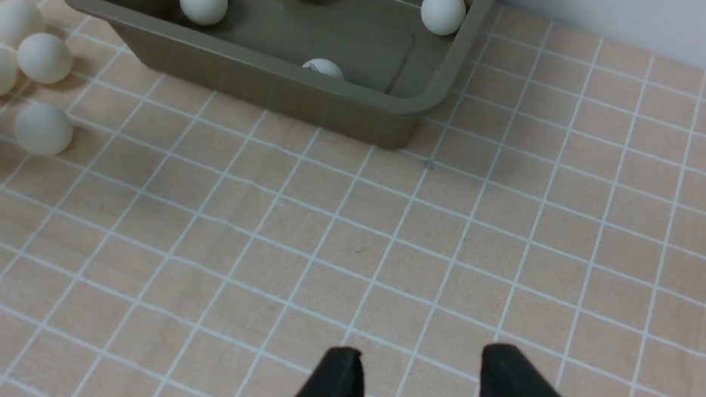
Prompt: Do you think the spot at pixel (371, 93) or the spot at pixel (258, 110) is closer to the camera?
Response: spot at pixel (371, 93)

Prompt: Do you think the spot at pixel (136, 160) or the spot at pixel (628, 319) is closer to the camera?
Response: spot at pixel (628, 319)

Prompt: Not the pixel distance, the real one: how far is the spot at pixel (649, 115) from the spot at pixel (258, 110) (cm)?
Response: 33.4

